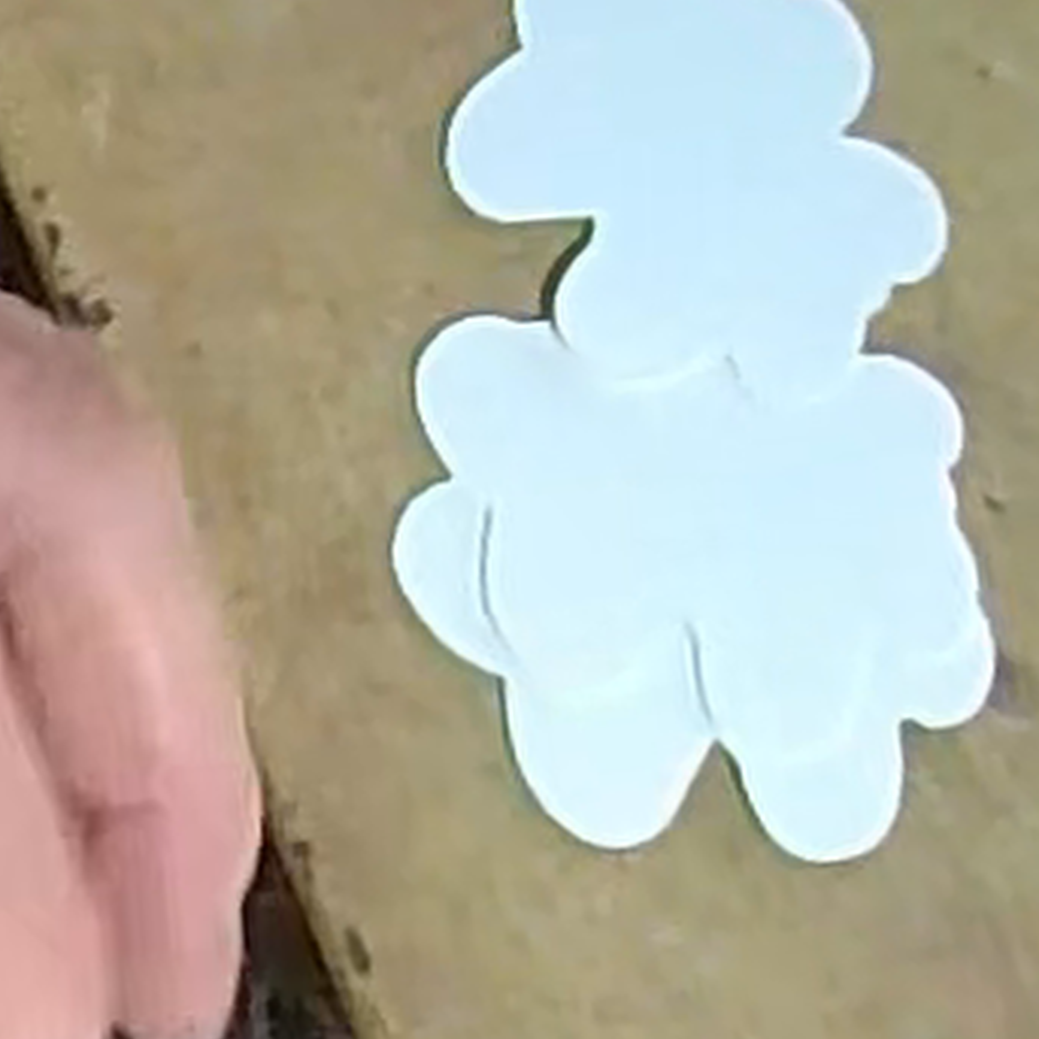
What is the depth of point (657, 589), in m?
0.249
